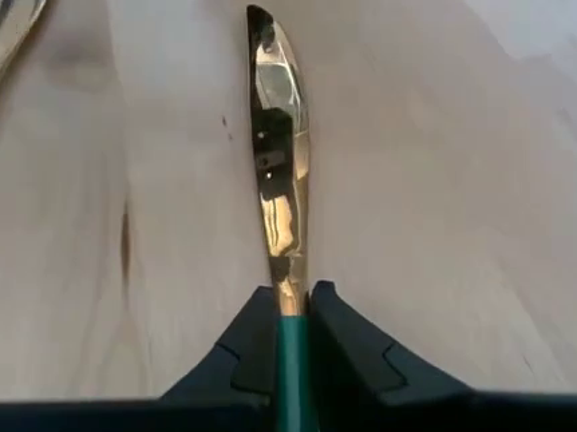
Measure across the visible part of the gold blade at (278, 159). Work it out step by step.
Actual size ~ 1.4 cm
Edge pixels: (255, 161), (308, 158)
Size in pixels = sqrt((308 - 255)**2 + (161 - 158)**2) = 53 px
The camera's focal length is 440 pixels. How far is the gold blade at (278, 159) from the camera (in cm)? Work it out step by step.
Distance = focal length * actual size / size in pixels = 440 * 1.4 / 53 = 11.6 cm
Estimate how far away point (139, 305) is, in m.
0.097
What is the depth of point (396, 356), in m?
0.071
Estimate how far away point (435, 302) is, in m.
0.092
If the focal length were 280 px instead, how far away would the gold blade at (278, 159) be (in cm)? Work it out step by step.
Distance = focal length * actual size / size in pixels = 280 * 1.4 / 53 = 7.4 cm
